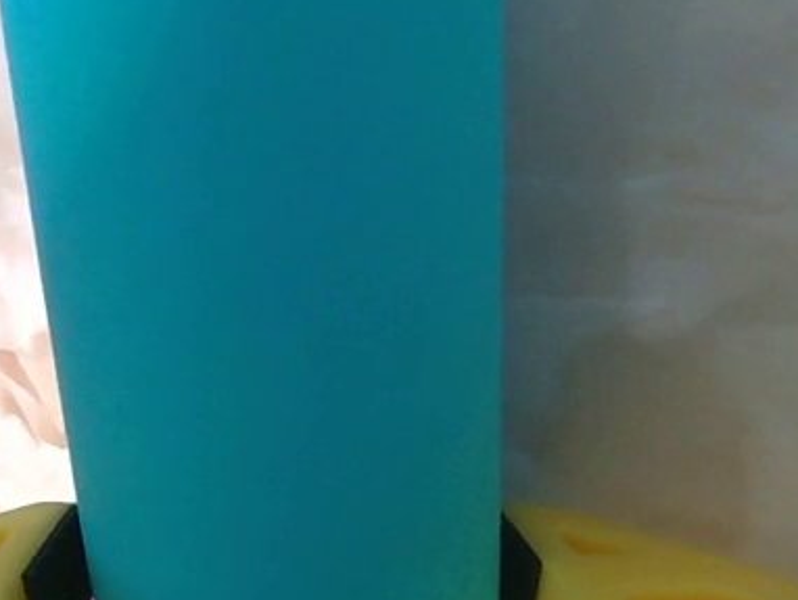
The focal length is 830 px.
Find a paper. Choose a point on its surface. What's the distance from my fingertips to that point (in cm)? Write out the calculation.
Where the fingertips would meet: pixel (285, 541), depth ≈ 9.3 cm
Paper: pixel (280, 201), depth ≈ 6.8 cm
Ahead = object depth - fingertip depth = 6.8 - 9.3 = -2.5 cm
Right of the fingertips ≈ -0.1 cm
Down from the fingertips ≈ -3.8 cm
Distance = √(ahead² + right² + down²) = √((-2.5)² + (-0.1)² + (-3.8)²) = 4.5 cm
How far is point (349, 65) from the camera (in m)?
0.065
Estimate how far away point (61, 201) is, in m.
0.076
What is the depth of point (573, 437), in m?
0.092
